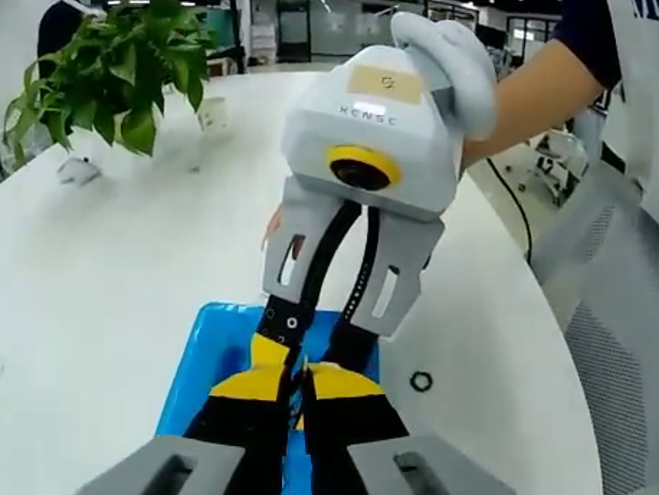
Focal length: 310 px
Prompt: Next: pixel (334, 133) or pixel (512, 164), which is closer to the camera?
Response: Pixel (334, 133)

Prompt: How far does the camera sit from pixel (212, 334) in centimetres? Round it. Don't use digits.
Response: Twenty centimetres

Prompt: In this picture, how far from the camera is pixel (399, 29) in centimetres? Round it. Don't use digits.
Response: Ten centimetres

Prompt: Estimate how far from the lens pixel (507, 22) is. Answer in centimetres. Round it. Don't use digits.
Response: Four hundred twenty-six centimetres

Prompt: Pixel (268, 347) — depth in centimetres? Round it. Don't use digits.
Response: Fifteen centimetres

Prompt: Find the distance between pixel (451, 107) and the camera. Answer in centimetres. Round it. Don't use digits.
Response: Ten centimetres

